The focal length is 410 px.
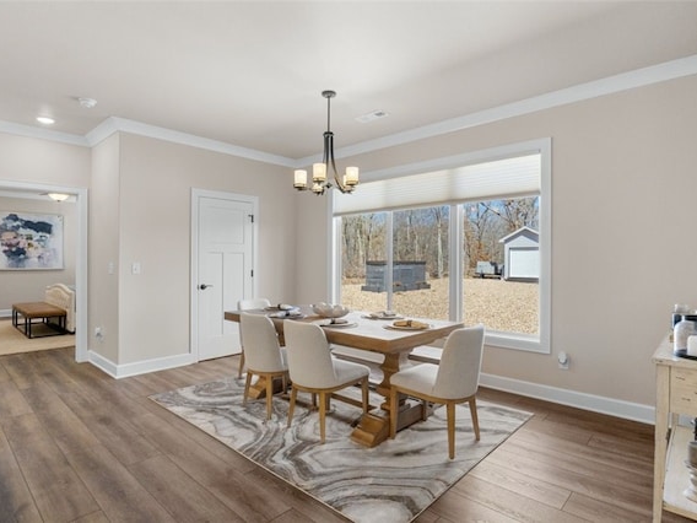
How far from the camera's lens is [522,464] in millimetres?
2482

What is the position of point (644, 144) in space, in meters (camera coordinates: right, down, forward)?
(2.23, -0.88, 3.12)

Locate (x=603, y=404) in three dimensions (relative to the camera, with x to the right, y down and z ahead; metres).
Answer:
(2.03, 1.14, 3.29)

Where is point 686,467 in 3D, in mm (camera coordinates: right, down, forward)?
(1712, 1041, 2097)

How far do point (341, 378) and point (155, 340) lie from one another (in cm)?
267

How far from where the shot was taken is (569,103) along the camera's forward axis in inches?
136

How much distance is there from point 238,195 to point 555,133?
3630 mm

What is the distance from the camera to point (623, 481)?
7.50ft

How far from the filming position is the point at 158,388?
3850 millimetres

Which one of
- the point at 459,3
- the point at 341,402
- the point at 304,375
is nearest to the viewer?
the point at 459,3

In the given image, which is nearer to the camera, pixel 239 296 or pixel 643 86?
pixel 643 86

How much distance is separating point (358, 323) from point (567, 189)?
2.11 metres

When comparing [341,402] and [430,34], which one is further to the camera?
[341,402]

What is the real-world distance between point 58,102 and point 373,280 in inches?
146

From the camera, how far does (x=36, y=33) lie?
8.46 ft

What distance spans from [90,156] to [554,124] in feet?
16.6

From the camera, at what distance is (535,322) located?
149 inches

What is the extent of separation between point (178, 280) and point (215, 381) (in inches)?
51.1

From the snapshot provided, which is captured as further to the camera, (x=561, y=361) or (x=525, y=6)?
(x=561, y=361)

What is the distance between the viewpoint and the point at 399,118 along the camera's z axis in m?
4.14

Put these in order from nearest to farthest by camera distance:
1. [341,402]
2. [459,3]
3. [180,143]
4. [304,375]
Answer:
[459,3]
[304,375]
[341,402]
[180,143]

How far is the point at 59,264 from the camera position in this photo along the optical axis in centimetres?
857

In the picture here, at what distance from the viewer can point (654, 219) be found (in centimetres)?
307
